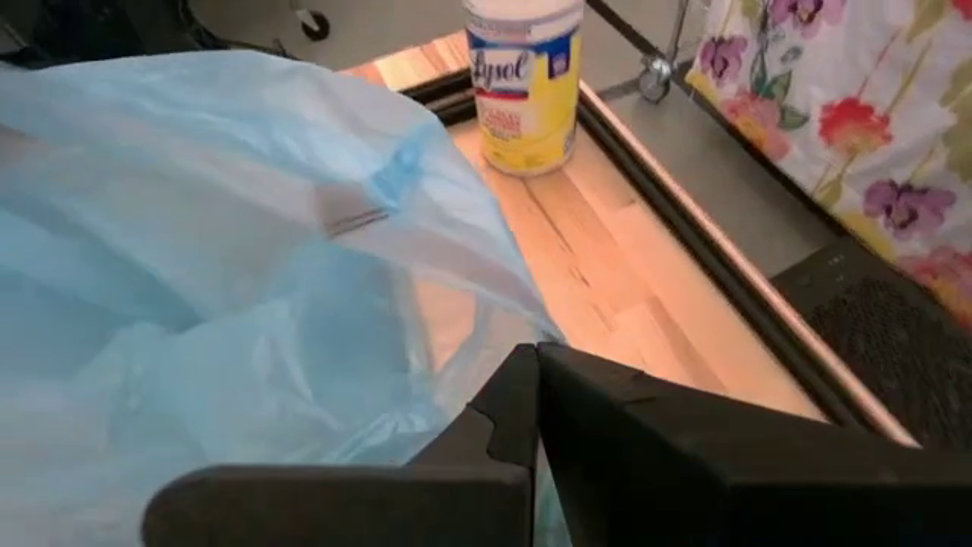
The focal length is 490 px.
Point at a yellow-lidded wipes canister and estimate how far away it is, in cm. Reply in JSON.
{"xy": [524, 31], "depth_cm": 40.1}
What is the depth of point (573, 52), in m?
0.438
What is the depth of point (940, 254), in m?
1.019
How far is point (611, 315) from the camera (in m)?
0.444
